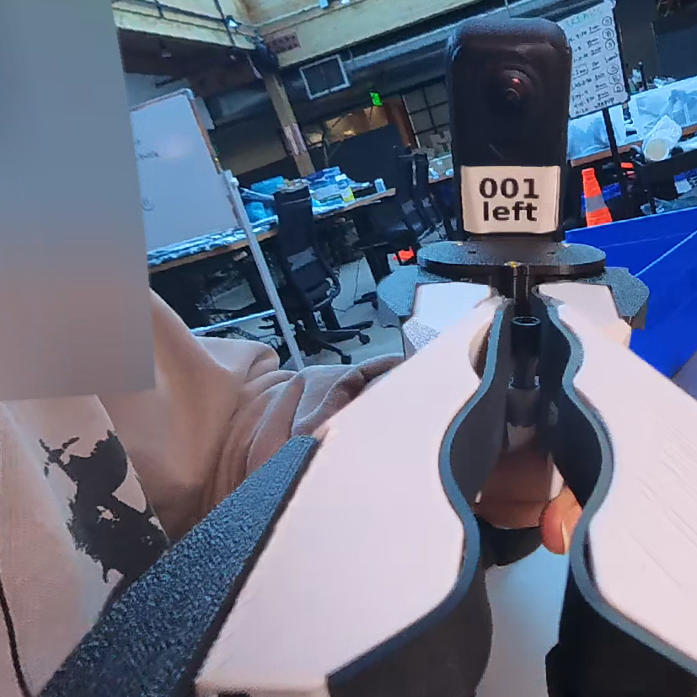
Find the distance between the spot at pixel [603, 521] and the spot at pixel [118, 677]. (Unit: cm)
5.2 cm
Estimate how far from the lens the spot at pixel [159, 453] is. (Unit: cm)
41.4 cm
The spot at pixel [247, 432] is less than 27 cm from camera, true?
No
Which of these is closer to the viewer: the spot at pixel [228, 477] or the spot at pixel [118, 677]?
The spot at pixel [118, 677]
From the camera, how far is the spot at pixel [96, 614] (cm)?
30.4 cm
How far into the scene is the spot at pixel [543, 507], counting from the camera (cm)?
24.7 cm
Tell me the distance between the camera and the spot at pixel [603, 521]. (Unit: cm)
7.5 cm
